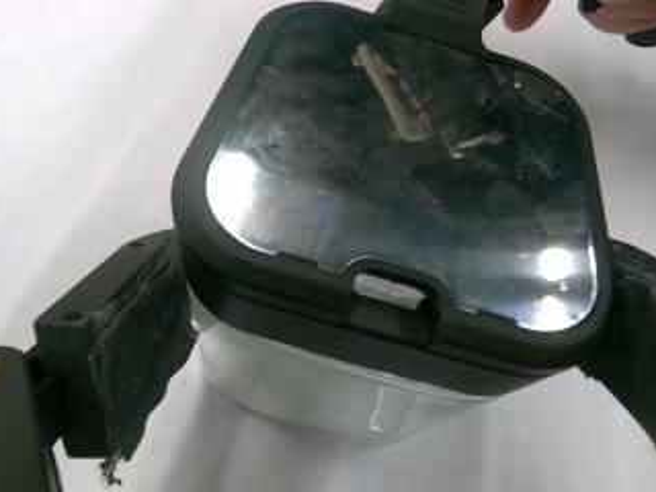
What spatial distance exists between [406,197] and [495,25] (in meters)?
0.260

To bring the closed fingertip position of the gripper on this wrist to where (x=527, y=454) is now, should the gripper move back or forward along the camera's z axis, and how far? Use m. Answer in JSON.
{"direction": "forward", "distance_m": 0.031}

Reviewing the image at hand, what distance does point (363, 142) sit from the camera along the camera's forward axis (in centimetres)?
8.0

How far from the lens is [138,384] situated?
0.075 m

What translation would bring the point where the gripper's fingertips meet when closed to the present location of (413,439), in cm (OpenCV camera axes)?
(1.7, 5.8, 2.7)

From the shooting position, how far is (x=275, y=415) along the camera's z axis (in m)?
0.130

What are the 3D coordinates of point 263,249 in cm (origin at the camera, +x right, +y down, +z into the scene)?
(-1.0, 0.0, 6.6)

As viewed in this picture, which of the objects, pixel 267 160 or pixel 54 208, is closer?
pixel 267 160

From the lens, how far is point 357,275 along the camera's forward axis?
67mm

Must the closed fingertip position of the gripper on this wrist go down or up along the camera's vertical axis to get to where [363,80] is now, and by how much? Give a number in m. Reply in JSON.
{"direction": "up", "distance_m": 0.035}

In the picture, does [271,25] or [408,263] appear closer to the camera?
[408,263]

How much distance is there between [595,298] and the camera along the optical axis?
0.069m

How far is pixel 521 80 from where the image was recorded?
9.5cm

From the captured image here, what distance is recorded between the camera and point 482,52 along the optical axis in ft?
0.314

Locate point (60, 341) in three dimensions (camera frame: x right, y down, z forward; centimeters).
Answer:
(-3.7, 1.3, 6.1)

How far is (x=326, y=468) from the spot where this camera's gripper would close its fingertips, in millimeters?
66

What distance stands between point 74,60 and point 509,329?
0.216 meters

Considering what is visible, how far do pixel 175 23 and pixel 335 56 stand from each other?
172 mm

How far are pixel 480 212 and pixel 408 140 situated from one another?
1.9cm

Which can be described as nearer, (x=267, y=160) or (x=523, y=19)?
(x=267, y=160)

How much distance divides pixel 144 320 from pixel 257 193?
30 mm

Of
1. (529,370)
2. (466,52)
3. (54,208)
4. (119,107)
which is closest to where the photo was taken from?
(529,370)

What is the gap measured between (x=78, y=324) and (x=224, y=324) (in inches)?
0.84

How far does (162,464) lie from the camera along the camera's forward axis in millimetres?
122

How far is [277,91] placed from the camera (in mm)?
83

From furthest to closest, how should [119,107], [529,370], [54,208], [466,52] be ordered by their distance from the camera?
1. [119,107]
2. [54,208]
3. [466,52]
4. [529,370]

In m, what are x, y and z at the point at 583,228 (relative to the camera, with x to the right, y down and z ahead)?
(0.044, -0.003, 0.076)
